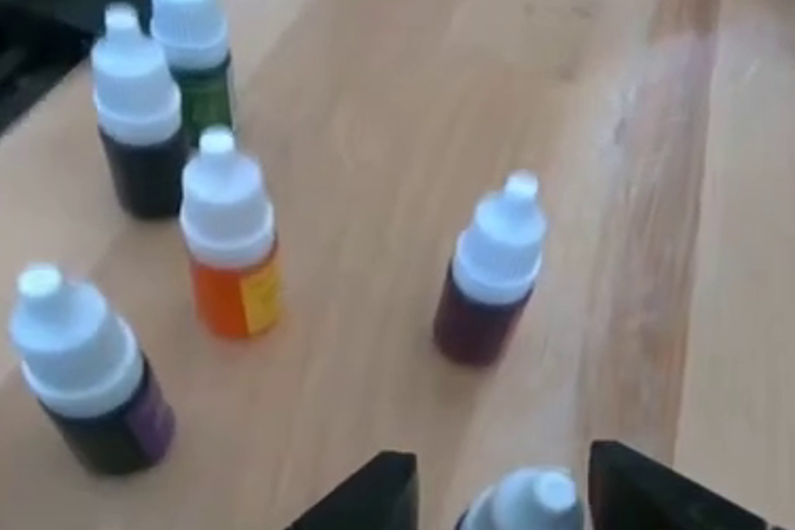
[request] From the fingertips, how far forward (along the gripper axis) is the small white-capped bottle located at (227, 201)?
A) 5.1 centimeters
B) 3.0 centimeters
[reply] B
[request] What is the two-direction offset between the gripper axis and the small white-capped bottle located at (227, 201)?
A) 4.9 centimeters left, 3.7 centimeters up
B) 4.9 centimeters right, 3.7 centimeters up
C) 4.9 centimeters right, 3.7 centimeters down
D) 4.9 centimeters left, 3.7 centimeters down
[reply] A
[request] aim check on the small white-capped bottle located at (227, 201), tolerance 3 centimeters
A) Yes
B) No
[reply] B
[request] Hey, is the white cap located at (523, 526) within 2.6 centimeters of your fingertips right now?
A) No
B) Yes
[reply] B
